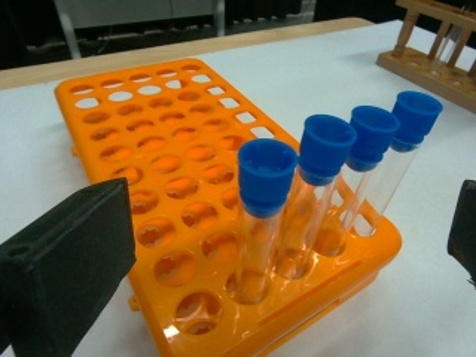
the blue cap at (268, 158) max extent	2.2 cm
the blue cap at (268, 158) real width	1.4 cm
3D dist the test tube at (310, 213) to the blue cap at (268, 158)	3.5 cm
